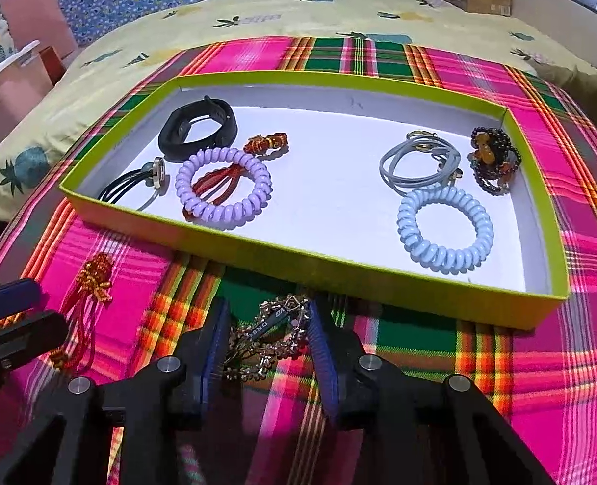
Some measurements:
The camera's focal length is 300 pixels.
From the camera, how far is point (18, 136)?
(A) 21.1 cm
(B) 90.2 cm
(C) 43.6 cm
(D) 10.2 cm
(C) 43.6 cm
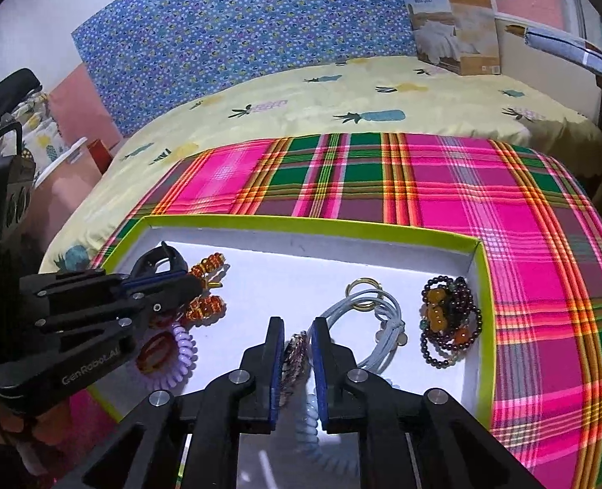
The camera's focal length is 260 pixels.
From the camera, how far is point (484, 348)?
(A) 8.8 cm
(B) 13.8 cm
(A) 8.8 cm
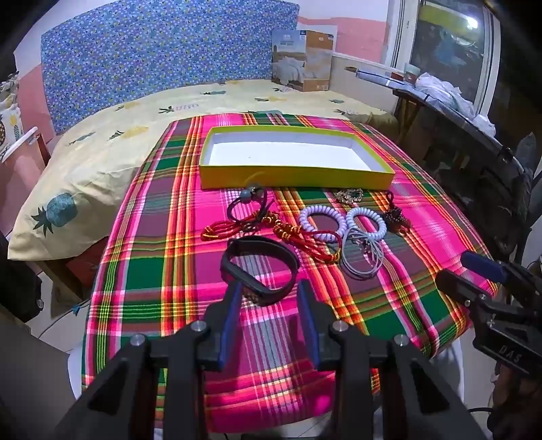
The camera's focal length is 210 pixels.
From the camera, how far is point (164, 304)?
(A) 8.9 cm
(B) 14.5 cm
(B) 14.5 cm
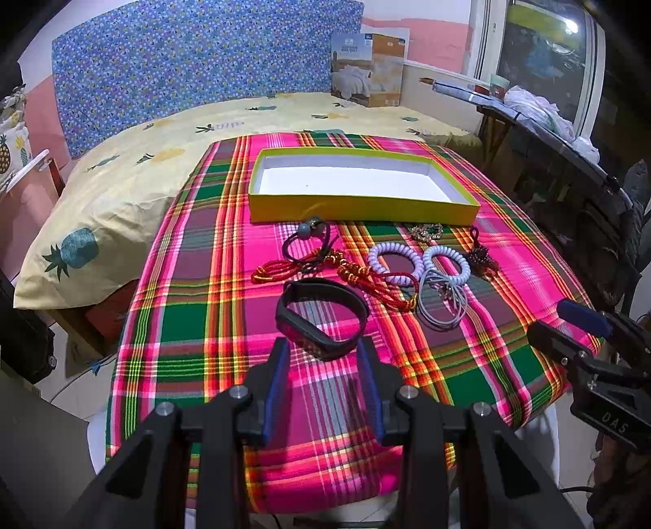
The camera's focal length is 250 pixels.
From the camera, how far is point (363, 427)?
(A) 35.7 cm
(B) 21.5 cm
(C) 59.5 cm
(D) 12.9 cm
(D) 12.9 cm
